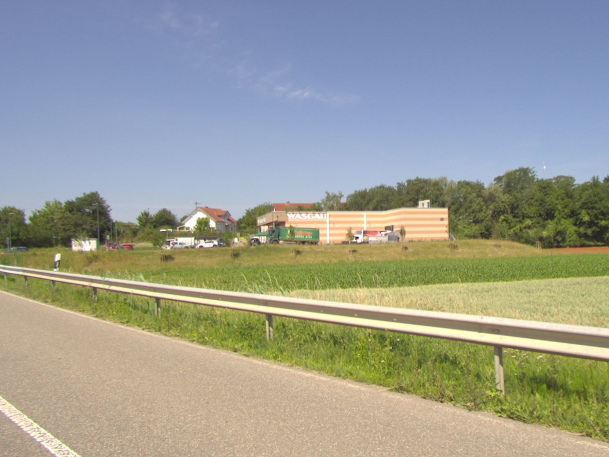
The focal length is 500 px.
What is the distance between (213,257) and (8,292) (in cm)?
6117

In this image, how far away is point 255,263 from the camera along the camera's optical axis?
80073mm

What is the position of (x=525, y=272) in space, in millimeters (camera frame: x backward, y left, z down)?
(-43674, -20367, 3898)

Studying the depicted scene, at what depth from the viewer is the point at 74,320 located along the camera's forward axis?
1182cm

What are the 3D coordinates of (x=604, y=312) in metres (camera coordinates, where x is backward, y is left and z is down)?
(-13.59, -8.78, 2.38)

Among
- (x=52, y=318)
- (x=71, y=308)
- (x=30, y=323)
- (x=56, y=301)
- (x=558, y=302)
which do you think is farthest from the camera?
(x=558, y=302)

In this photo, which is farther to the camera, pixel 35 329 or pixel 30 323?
pixel 30 323

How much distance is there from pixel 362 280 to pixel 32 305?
27105 millimetres

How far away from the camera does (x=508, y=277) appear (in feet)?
123

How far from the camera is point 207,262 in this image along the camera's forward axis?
79.3m

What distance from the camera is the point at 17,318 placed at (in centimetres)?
1217

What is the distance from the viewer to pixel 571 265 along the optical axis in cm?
5212

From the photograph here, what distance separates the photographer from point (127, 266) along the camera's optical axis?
76.1 metres

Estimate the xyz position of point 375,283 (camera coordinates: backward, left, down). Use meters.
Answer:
(-36.65, -5.41, 3.98)

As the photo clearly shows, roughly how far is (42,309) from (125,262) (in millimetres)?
65584

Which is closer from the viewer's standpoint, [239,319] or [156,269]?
[239,319]

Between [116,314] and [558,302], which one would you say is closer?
[116,314]

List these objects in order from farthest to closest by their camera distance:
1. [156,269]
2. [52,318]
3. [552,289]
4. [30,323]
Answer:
[156,269] → [552,289] → [52,318] → [30,323]

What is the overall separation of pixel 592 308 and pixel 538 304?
188 cm

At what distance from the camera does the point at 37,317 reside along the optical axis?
40.6ft

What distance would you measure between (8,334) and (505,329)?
37.0ft

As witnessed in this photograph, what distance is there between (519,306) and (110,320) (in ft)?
40.7

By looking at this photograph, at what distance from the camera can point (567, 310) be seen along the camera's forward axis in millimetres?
14837
